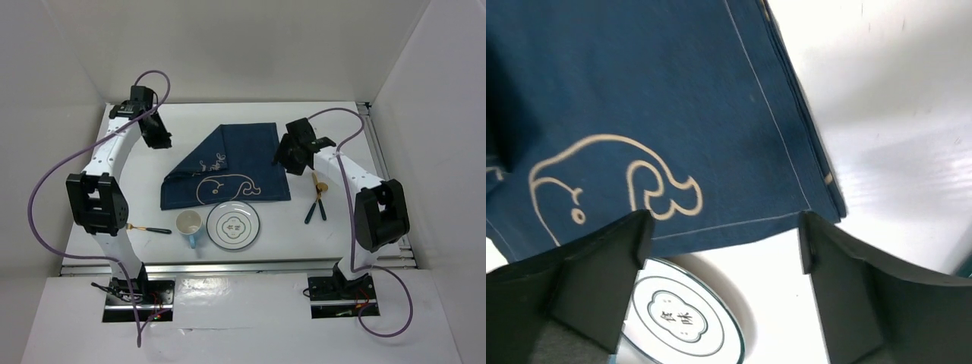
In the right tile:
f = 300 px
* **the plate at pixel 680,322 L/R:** left
